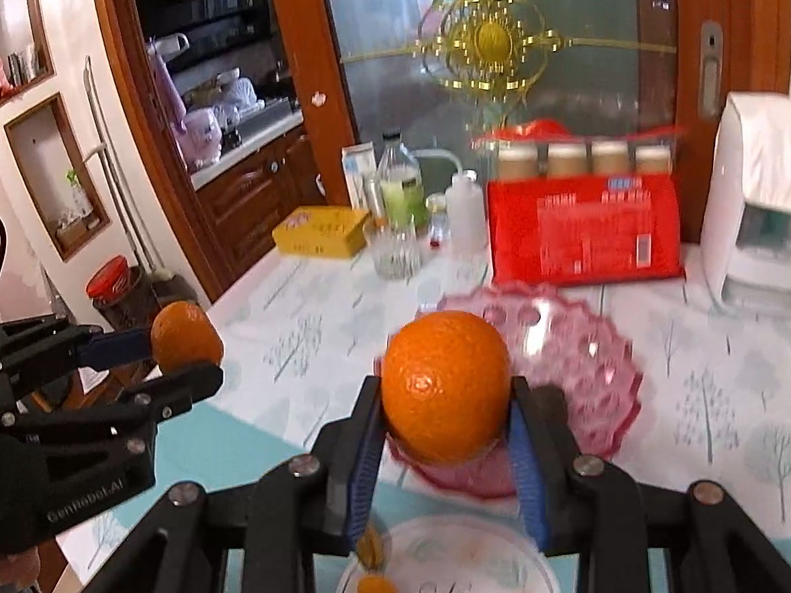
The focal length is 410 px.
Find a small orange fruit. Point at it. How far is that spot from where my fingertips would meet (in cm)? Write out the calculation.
Where the fingertips would meet: pixel (447, 392), depth ~ 12.9 cm
Small orange fruit: pixel (444, 370), depth ~ 10.6 cm
Forward = object depth - fingertip depth = 10.6 - 12.9 = -2.3 cm
Right of the fingertips ~ -0.1 cm
Down from the fingertips ~ -1.3 cm
Straight-line distance = sqrt(forward**2 + right**2 + down**2) = sqrt((-2.3)**2 + (-0.1)**2 + (-1.3)**2) = 2.6 cm
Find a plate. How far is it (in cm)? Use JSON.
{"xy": [451, 564], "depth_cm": 31.4}
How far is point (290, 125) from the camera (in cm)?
171.2
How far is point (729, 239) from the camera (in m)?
0.43
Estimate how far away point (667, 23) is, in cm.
46.8
